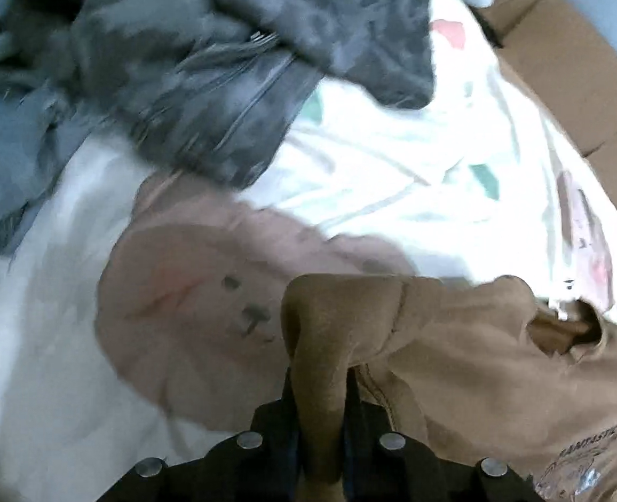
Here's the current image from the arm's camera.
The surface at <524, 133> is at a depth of 38 centimetres.
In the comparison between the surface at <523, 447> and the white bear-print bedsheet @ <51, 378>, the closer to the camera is the white bear-print bedsheet @ <51, 378>.
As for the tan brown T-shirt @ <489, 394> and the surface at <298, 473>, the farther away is the tan brown T-shirt @ <489, 394>.
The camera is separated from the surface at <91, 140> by 20 centimetres.
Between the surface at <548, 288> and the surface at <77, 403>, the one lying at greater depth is the surface at <548, 288>.
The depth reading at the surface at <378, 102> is 30 centimetres.
